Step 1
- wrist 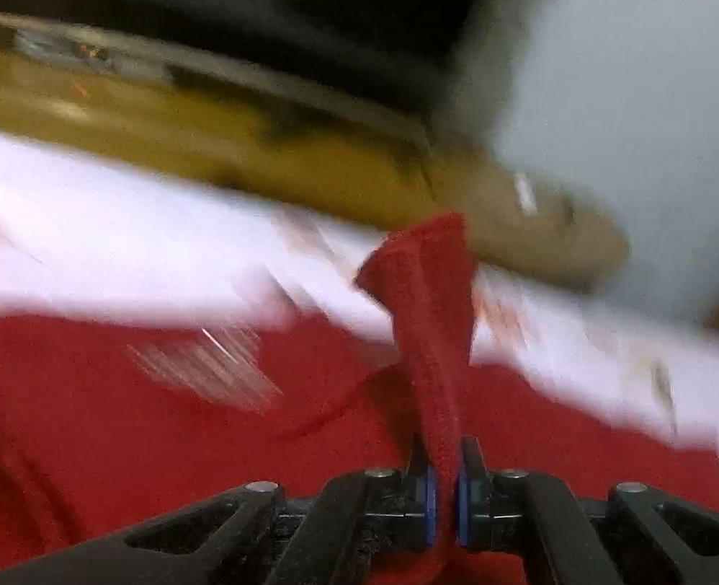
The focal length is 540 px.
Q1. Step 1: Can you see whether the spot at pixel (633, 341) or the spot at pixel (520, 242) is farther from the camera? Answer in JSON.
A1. {"result": "spot at pixel (520, 242)"}

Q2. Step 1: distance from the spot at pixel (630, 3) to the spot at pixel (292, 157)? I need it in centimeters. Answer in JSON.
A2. {"result_cm": 74.3}

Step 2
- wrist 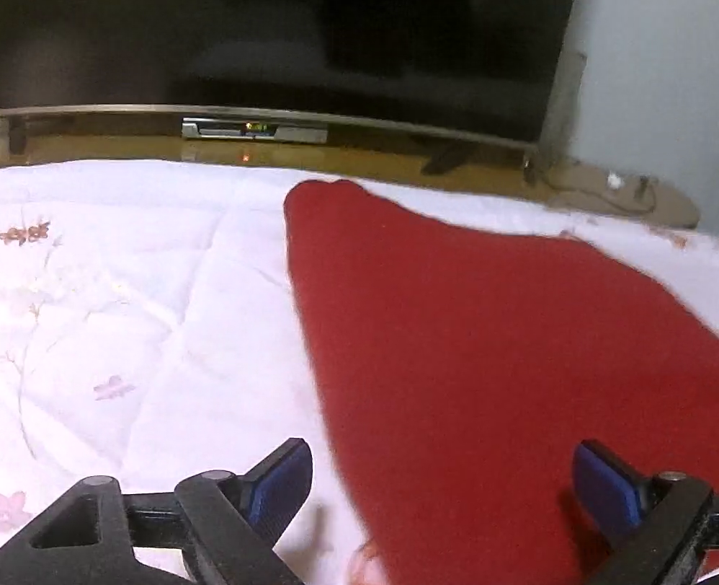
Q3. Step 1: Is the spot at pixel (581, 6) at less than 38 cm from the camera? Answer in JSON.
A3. {"result": false}

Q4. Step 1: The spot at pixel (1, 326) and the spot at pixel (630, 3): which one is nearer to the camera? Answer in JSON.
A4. {"result": "spot at pixel (1, 326)"}

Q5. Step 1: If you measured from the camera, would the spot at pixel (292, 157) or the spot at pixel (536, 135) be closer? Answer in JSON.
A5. {"result": "spot at pixel (292, 157)"}

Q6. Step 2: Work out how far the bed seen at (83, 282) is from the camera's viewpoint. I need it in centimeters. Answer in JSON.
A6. {"result_cm": 28.0}

